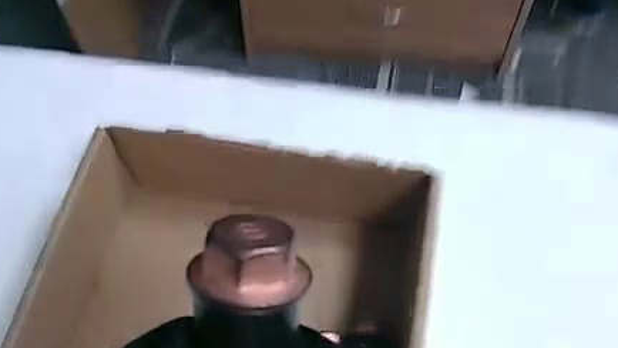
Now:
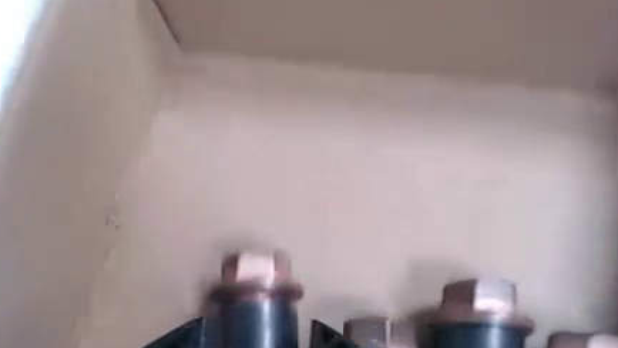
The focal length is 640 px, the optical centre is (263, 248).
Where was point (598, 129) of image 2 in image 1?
[363, 240]
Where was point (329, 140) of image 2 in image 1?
hidden
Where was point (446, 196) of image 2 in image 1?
hidden
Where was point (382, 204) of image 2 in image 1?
hidden
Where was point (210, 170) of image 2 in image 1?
[155, 253]
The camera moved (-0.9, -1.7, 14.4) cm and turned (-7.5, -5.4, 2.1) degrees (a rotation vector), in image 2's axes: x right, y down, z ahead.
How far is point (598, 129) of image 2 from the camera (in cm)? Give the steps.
Match in image 1: (363, 240)
Lens distortion: small
Corrected for the turn = (363, 240) rotated by (7.5, 5.4, -2.1) degrees = (425, 150)
Parallax in x = 425 - 598 = -173 px
Pixels from centre = 425 - 263 = 162 px
Depth = (focal length * move right - pixels from centre * move ahead) / parallax = (640 * (-0.9) - 162 * 14.4) / (-173) = (-576 - 2332.8) / (-173) = -2908.8 / (-173) = 16.8 cm
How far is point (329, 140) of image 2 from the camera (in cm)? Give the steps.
Match in image 1: hidden, so can't triangulate
Depth by eye: about 18.5 cm
